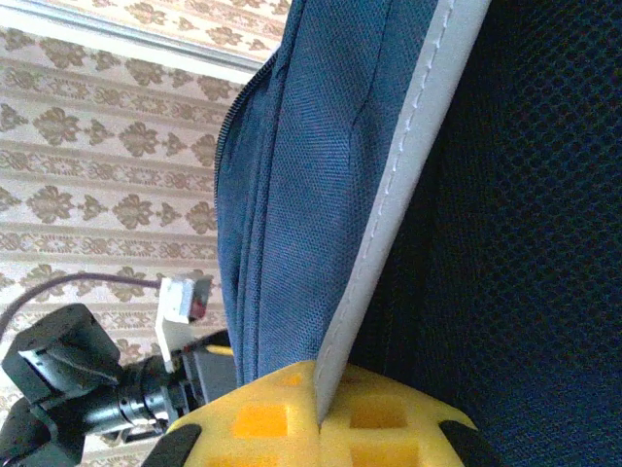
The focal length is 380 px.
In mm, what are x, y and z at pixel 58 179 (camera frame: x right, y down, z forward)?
(-463, -97, 682)

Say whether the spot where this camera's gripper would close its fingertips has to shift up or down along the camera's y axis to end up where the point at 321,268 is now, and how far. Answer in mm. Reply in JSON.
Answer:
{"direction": "up", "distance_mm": 26}

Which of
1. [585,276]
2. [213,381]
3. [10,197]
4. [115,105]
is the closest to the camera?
[585,276]

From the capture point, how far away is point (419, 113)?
70mm

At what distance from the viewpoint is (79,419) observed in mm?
337

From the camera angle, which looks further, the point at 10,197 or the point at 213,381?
the point at 10,197

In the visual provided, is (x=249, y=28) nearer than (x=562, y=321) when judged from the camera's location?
No

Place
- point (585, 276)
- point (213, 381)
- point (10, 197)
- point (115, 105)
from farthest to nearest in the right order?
1. point (115, 105)
2. point (10, 197)
3. point (213, 381)
4. point (585, 276)

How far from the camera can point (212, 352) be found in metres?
0.30

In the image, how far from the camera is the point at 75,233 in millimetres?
695

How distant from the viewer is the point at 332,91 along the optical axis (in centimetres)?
10.9

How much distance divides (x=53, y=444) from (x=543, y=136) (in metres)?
0.41

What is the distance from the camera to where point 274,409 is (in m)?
0.07

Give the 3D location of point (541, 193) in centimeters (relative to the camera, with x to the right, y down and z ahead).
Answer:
(5.6, -1.0, 9.3)

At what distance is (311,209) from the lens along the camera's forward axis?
0.362 ft

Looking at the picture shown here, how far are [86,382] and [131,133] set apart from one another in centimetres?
54.9

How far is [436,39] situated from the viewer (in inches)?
2.65

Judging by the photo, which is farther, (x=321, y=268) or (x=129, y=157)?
(x=129, y=157)

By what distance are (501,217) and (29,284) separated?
0.80m

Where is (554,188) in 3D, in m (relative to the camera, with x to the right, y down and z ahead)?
(0.058, -0.011, 0.090)

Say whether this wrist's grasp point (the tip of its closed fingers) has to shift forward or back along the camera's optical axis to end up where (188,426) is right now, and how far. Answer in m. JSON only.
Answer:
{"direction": "back", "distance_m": 0.031}

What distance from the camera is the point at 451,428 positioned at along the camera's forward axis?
2.38 inches

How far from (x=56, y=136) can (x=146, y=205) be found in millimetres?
192

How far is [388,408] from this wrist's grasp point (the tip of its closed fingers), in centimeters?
2.6

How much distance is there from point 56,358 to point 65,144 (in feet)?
1.73

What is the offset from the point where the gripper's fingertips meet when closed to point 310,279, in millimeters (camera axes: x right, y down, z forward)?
(-2, -23, 14)

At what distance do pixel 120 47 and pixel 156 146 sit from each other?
0.620ft
